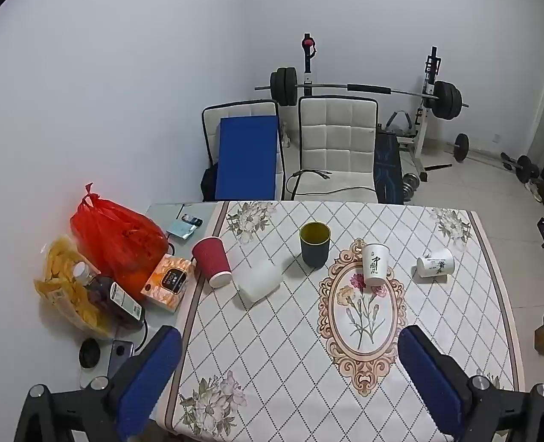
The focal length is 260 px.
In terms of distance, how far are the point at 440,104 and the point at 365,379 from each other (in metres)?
2.023

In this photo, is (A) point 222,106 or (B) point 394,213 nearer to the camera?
(B) point 394,213

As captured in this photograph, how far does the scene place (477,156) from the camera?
6.998 ft

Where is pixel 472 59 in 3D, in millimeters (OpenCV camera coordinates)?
(1730, -1541, 1497)

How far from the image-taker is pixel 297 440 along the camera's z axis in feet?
1.224

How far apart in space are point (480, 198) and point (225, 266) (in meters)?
2.228

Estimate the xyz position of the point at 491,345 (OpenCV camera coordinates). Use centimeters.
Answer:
(53.1, 28.6, 41.4)

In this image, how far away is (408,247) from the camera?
2.142 ft

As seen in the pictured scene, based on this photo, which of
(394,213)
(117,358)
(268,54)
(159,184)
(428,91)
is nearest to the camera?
(117,358)

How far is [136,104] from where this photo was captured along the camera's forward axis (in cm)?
79.1

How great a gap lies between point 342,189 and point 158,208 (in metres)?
0.872

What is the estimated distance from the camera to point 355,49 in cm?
177.8

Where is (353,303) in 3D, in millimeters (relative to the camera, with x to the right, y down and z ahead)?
(188, 191, 566)

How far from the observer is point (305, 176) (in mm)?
1391

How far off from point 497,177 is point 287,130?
221.7cm

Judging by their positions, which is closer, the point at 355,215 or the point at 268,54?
the point at 355,215

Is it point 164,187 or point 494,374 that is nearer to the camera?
point 494,374

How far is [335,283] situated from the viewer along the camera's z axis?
611 millimetres

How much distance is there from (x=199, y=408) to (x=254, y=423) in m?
0.125

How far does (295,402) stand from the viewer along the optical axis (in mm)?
429

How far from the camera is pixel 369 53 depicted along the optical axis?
1.776 meters

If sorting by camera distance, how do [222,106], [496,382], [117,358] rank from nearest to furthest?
1. [496,382]
2. [117,358]
3. [222,106]

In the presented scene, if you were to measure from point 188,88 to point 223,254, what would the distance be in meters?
0.914
